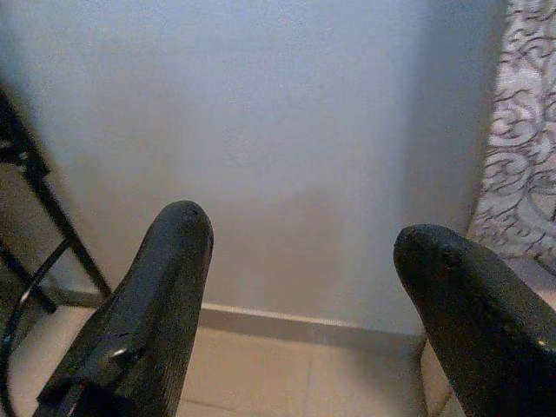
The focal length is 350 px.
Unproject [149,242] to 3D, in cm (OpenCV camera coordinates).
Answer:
(-2.8, 0.8, 7.7)

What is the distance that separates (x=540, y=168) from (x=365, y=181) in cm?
27.7

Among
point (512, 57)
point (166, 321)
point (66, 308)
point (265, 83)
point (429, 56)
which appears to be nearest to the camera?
point (166, 321)

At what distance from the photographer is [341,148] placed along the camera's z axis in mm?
488

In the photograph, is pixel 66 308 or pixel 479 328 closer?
pixel 479 328

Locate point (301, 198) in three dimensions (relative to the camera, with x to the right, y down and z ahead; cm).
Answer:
(3.5, -1.2, 55.7)

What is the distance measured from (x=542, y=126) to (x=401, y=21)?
212 mm

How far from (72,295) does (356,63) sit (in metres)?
0.868

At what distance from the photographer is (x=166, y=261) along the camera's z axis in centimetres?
7.0

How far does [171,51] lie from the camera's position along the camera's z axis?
17.73 inches

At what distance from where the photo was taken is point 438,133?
44.5 centimetres

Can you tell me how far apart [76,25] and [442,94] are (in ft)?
1.534

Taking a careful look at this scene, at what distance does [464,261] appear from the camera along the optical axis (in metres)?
0.074

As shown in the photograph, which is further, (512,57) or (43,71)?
(43,71)

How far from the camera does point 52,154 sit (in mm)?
608

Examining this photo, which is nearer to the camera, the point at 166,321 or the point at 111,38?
the point at 166,321

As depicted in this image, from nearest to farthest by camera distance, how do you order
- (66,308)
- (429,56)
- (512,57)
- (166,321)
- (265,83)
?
(166,321)
(512,57)
(429,56)
(265,83)
(66,308)

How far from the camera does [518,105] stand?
0.230 metres

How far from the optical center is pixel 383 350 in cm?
80.2

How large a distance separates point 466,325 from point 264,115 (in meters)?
0.439

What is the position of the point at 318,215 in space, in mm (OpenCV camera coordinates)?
(64, 14, 571)

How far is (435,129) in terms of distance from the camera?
443 millimetres

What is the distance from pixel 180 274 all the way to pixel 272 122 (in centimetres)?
43.3
